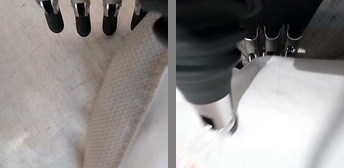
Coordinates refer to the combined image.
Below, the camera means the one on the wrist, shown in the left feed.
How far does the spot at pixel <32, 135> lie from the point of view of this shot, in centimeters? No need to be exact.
23
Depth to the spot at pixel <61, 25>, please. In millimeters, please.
175
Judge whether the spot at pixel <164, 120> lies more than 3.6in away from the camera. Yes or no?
yes
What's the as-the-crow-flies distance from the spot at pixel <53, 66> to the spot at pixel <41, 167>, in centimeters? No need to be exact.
12
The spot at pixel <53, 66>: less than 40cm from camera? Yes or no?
yes
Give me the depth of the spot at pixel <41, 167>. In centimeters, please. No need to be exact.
23
